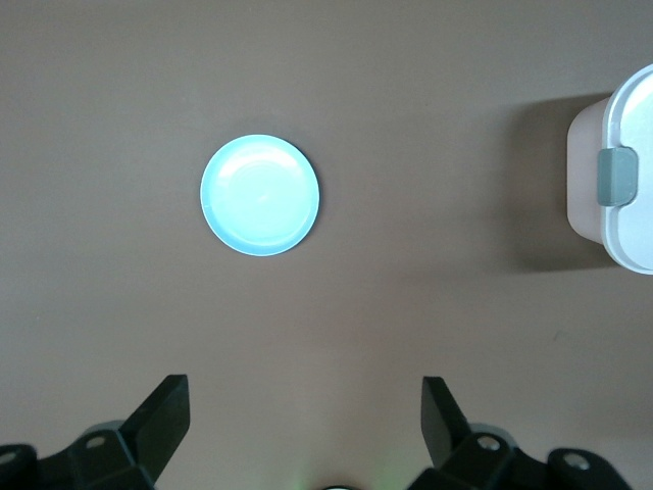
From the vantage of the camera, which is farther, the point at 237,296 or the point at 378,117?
the point at 237,296

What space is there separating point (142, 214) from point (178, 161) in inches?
4.23

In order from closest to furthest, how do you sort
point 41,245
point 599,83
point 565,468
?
1. point 565,468
2. point 599,83
3. point 41,245

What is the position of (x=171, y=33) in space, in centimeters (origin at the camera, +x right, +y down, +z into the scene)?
(-23.8, -32.6, 59.1)

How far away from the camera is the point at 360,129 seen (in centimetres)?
59.8

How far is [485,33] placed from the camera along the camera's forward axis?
562 mm

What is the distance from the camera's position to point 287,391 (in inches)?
26.96

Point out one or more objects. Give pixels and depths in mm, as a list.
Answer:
- blue plate (261,195): 624 mm
- white box (624,221): 447 mm

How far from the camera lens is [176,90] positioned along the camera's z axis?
1.987 ft

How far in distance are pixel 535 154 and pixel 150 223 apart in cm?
61.2

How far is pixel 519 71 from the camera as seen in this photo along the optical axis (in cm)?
56.8

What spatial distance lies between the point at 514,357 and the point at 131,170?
69.4 centimetres

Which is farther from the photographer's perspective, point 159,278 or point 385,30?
point 159,278

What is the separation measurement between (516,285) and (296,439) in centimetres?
46.0

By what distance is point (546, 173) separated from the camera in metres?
0.59

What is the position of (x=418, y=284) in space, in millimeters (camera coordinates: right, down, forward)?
(143, 56, 634)

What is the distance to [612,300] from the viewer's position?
2.026 feet

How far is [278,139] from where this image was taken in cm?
59.0
